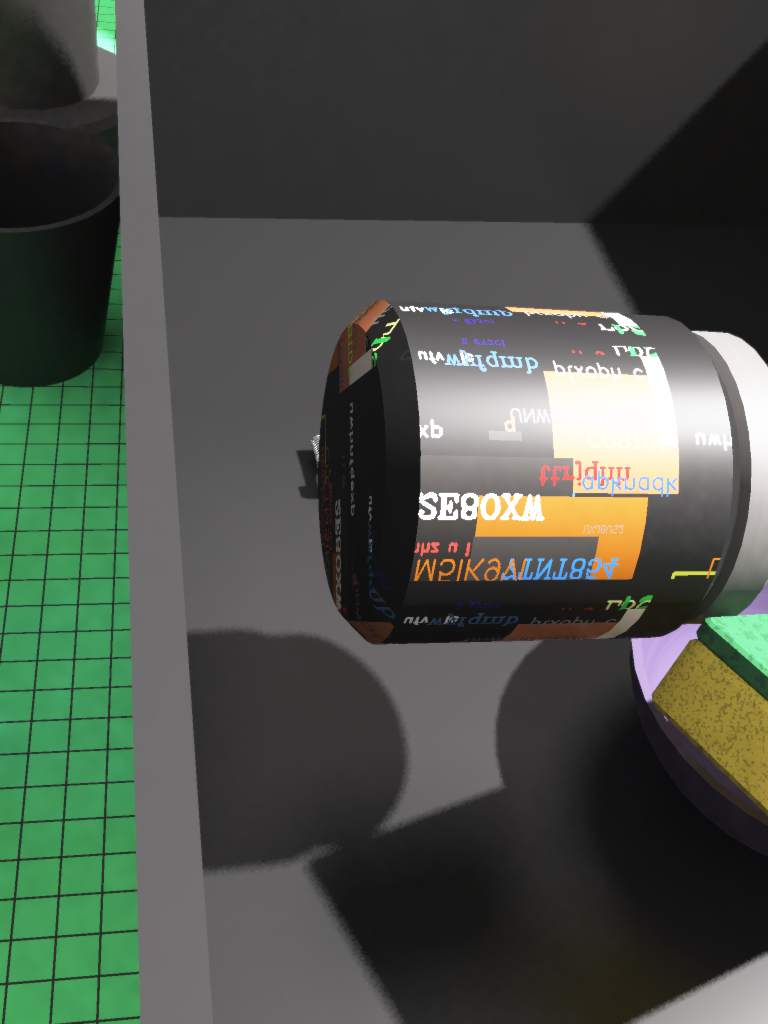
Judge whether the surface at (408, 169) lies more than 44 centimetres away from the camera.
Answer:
yes
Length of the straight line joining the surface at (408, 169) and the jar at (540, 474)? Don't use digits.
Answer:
thirty-nine centimetres
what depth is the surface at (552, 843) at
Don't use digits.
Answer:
thirty-six centimetres
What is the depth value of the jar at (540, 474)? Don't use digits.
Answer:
twenty-five centimetres
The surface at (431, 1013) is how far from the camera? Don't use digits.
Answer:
thirty-two centimetres
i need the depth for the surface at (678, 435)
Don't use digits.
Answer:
twenty-six centimetres
